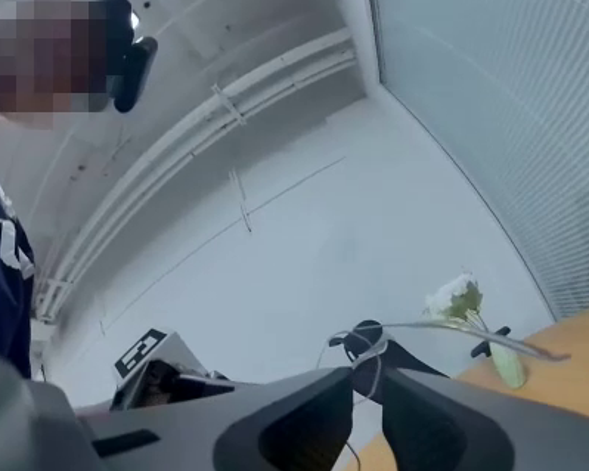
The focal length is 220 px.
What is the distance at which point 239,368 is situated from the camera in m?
1.493

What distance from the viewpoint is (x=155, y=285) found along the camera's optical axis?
2.136 m

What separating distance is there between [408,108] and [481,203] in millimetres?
765

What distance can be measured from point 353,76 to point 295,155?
0.893m

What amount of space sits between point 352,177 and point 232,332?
140.4cm

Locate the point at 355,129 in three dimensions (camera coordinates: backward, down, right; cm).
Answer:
(-163.5, -84.2, 43.3)

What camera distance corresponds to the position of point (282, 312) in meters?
1.454

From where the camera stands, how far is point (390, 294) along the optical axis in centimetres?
117.2

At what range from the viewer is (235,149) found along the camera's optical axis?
7.054 feet

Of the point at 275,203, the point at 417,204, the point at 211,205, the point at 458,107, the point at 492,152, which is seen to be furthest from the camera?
the point at 211,205

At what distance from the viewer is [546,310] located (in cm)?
62.0

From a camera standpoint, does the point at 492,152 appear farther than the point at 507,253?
No

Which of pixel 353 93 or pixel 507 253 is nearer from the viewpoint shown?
pixel 507 253

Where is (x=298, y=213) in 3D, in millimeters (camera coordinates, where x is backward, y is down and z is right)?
(-1613, -157, 29)

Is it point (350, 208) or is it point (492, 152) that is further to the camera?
point (350, 208)

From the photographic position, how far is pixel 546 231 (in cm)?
50.1

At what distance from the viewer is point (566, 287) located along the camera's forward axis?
1.468 ft

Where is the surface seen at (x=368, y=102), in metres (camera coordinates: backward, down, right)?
(-1.673, -1.129, 0.552)

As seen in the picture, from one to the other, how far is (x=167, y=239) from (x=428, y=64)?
246.5 centimetres

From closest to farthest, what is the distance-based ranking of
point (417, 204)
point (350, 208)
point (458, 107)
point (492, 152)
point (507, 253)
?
point (492, 152), point (458, 107), point (507, 253), point (417, 204), point (350, 208)

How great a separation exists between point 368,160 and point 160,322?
7.484 ft

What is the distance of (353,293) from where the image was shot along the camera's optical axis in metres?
1.276

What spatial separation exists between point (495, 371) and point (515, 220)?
0.701 m
